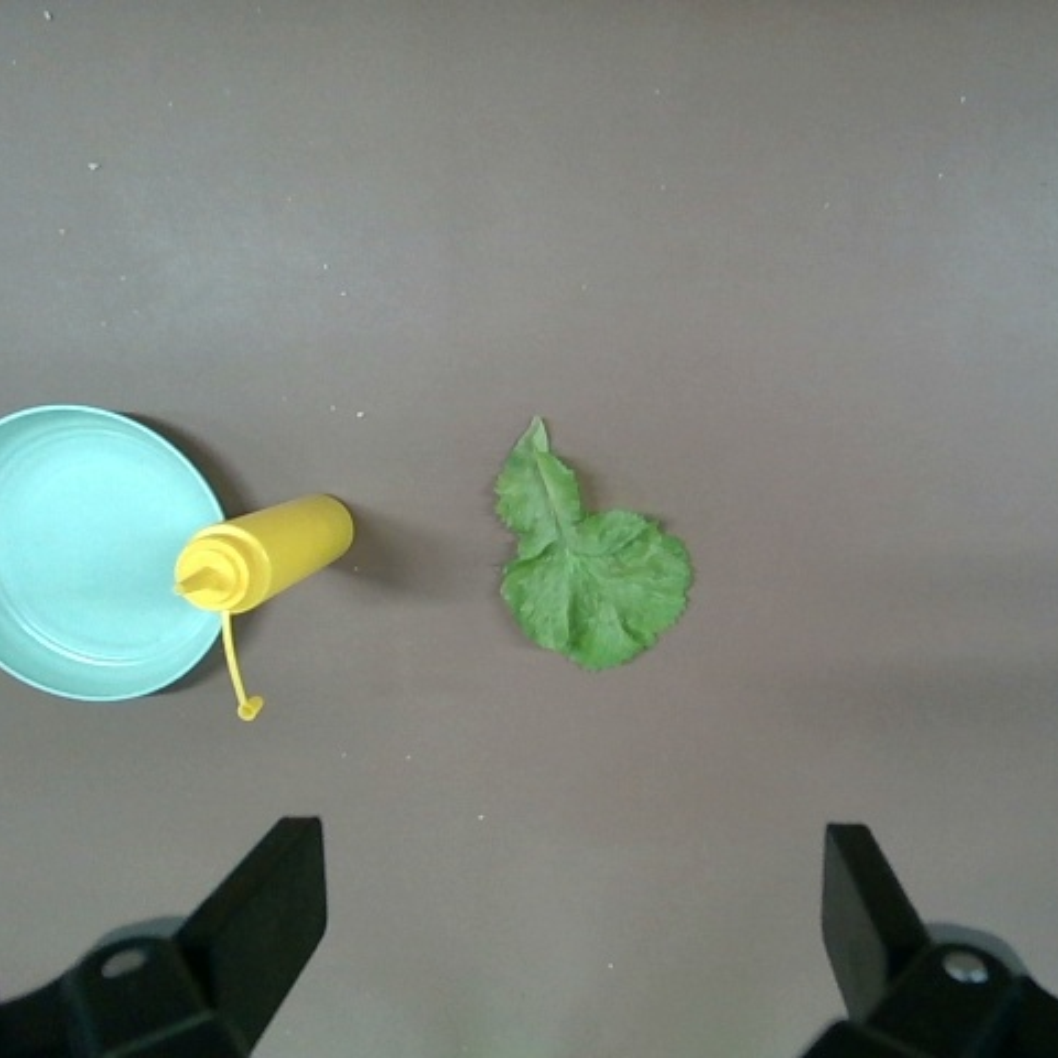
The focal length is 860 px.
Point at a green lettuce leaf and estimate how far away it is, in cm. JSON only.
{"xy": [596, 585], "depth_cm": 56.9}
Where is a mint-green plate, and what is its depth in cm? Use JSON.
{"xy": [67, 512], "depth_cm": 56.8}
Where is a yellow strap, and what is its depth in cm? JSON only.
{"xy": [247, 706], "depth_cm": 47.0}
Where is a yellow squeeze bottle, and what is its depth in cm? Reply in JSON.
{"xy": [239, 563], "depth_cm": 42.4}
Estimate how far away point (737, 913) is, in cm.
62.2
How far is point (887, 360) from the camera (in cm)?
55.0
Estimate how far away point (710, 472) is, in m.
0.565
